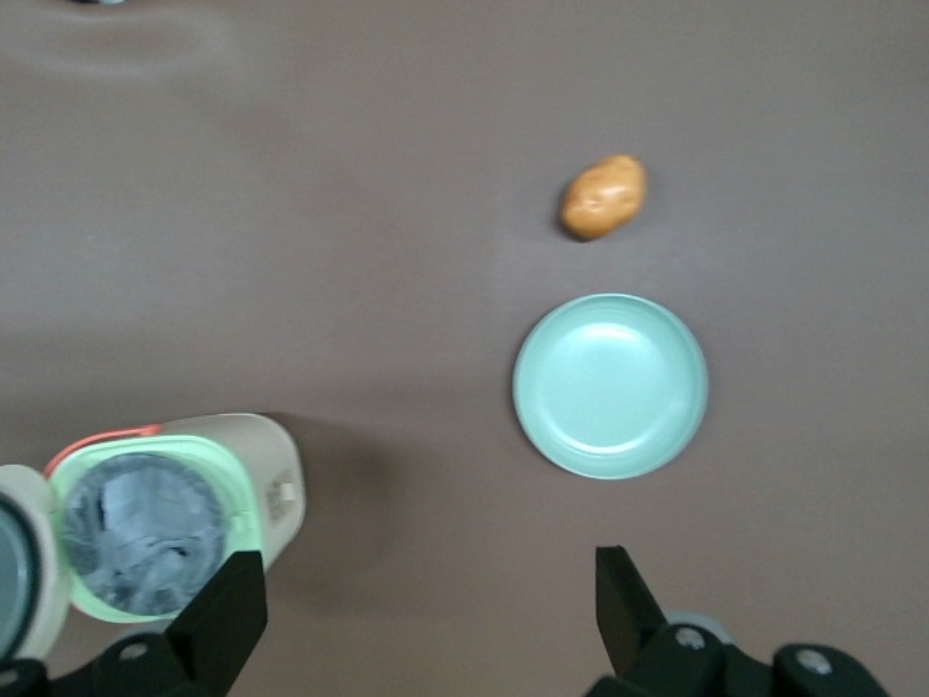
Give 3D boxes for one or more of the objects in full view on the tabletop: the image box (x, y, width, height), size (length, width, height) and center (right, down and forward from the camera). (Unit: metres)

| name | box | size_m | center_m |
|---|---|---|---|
| light blue plate | [514, 293, 194, 186] | [0.199, 0.194, 0.018] | [0.156, 0.042, 0.604] |

